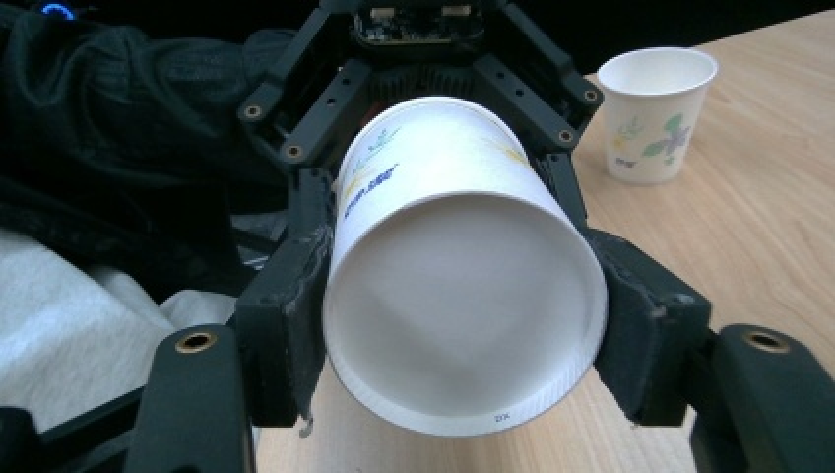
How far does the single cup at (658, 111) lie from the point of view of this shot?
27.8 cm or so.
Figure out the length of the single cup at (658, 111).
close to 9.8 cm
